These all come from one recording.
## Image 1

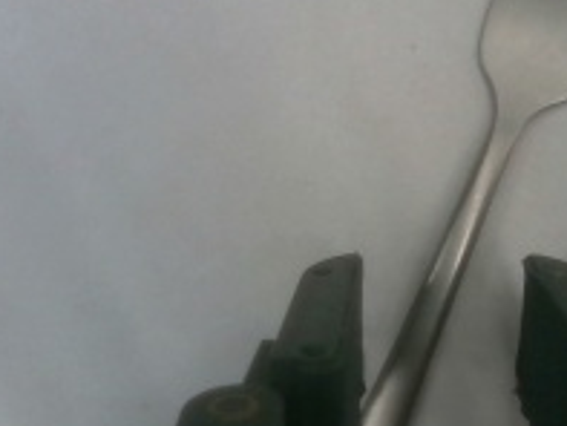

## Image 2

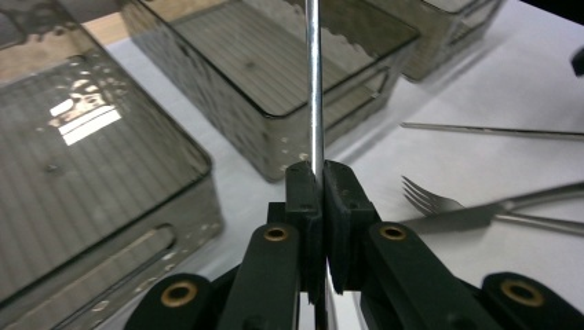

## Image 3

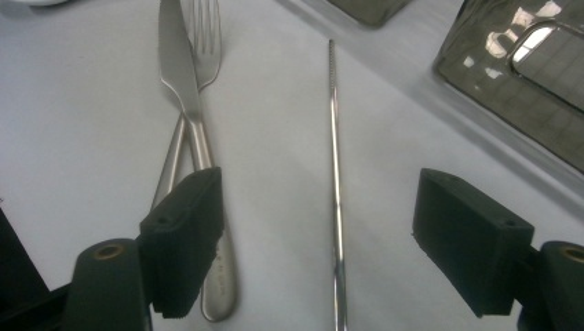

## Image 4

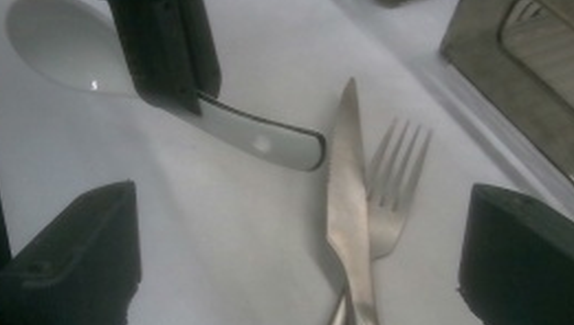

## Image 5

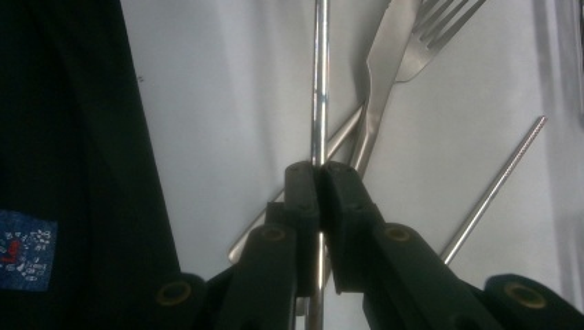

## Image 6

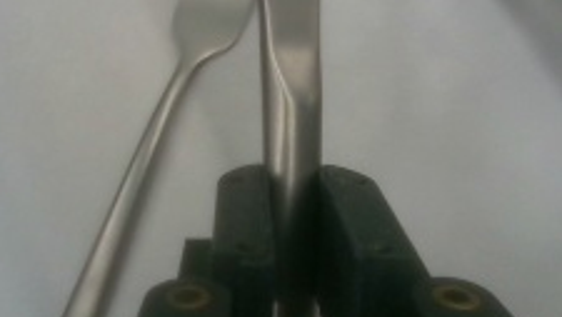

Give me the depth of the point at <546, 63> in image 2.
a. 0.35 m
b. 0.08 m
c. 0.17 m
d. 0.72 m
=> a. 0.35 m
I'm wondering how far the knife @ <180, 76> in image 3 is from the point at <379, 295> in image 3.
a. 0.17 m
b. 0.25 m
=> a. 0.17 m
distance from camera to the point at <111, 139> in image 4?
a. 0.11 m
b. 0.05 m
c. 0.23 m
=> c. 0.23 m
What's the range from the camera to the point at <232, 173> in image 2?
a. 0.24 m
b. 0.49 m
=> a. 0.24 m
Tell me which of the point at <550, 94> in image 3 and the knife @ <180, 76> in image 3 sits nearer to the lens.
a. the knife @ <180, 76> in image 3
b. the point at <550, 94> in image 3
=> b. the point at <550, 94> in image 3
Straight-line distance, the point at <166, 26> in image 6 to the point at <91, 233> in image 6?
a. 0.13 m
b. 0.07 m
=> b. 0.07 m
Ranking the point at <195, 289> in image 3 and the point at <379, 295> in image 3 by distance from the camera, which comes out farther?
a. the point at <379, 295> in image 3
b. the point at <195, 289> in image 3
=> a. the point at <379, 295> in image 3
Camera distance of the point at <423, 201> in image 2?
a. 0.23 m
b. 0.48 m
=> a. 0.23 m
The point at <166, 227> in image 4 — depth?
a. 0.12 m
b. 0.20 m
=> b. 0.20 m
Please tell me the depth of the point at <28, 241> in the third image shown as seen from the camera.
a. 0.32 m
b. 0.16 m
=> b. 0.16 m
